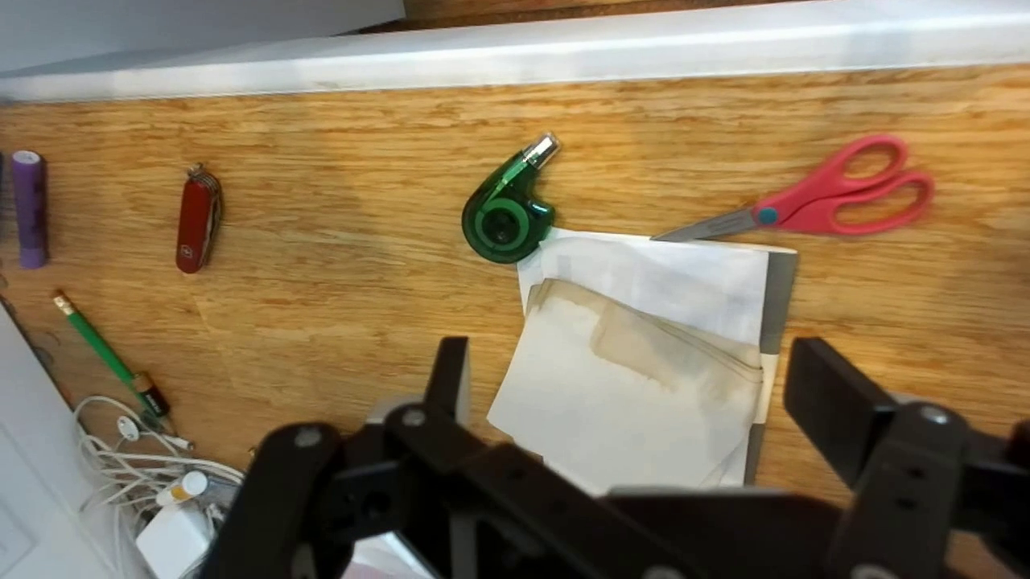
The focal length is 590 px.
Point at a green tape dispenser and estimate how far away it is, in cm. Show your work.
Pixel: (504, 222)
Endpoints: (493, 171), (549, 230)
Size in the image = sqrt((549 - 493)^2 + (230 - 171)^2) = 81 px
Physical size: about 4.7 cm
Distance = focal length * physical size / size in the image = 590 * 4.7 / 81 = 34.2 cm
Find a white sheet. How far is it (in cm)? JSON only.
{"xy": [661, 277], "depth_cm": 34.4}
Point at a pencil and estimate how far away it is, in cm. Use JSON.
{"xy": [100, 346], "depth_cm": 56.1}
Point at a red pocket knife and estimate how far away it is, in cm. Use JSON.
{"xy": [197, 222], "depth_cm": 42.7}
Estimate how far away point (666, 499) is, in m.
0.096
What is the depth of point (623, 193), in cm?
33.5
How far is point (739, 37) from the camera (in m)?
0.284
